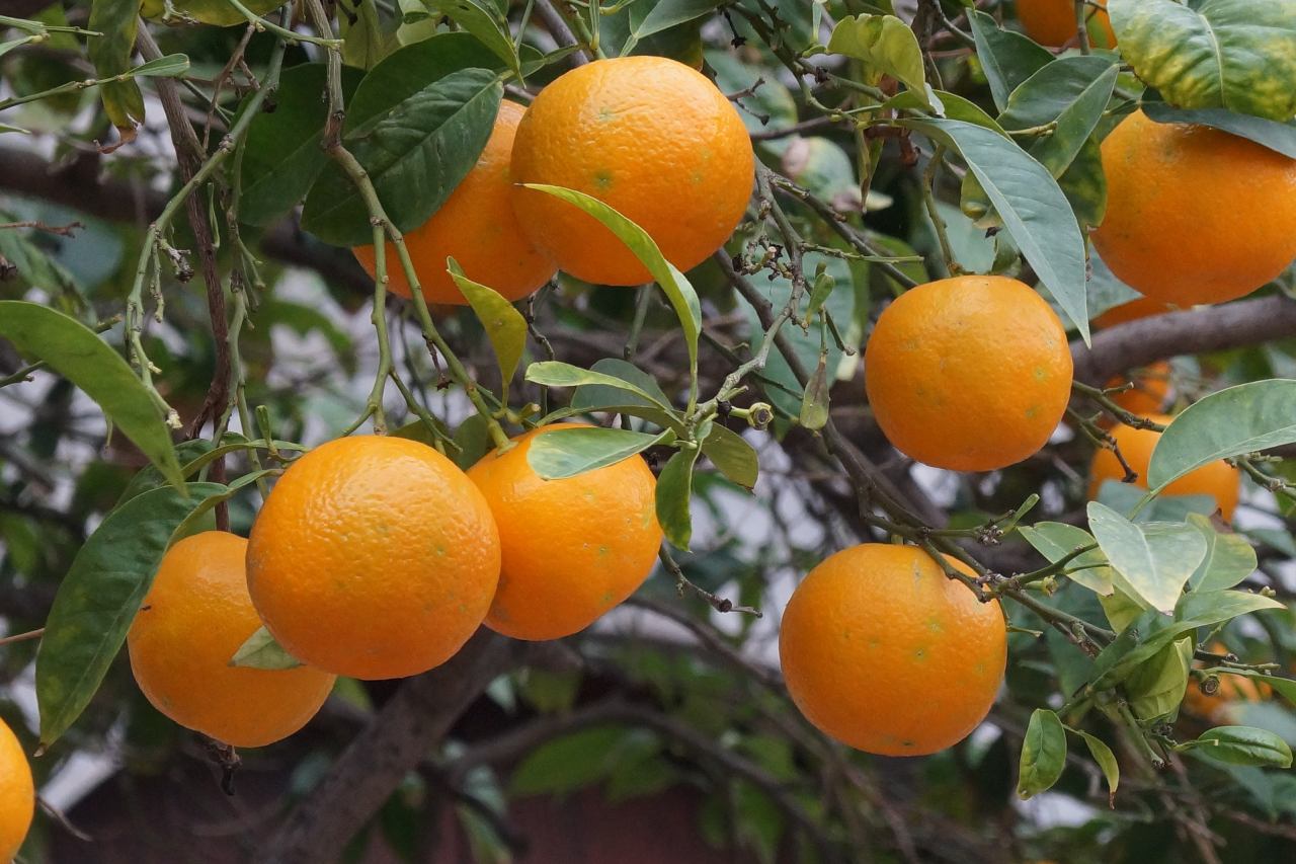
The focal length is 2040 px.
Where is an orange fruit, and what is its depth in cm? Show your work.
Location: (373, 557)
Endpoints: (248, 577), (496, 539)
Size in the image = √((496 − 248)² + (577 − 539)²) = 251 px
Real size ≈ 7.4 cm
Distance from the camera = focal length × real size / size in the image = 2040 × 7.4 / 251 = 60.1 cm
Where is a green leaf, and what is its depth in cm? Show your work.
Location: (106, 597)
Endpoints: (42, 748), (171, 488)
Size in the image = √((171 − 42)² + (748 − 488)²) = 290 px
Real size ≈ 9.0 cm
Distance from the camera = focal length × real size / size in the image = 2040 × 9.0 / 290 = 63.3 cm
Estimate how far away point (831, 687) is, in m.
0.694
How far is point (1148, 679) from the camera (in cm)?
64.2
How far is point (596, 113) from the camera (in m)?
0.646
